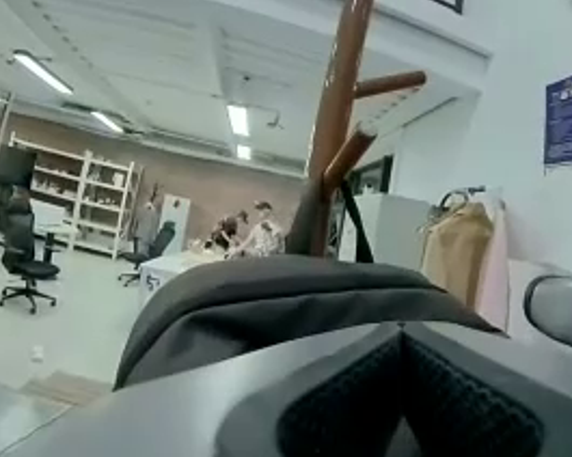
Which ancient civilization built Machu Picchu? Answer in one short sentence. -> Machu Picchu was built by the Inca.
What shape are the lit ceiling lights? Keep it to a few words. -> Long, thin rectangles
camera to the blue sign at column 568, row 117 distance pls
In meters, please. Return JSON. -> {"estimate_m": 1.08}
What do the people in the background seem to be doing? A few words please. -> Working at a table
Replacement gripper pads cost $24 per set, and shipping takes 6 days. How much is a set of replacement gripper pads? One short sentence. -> A set of replacement gripper pads costs $24.
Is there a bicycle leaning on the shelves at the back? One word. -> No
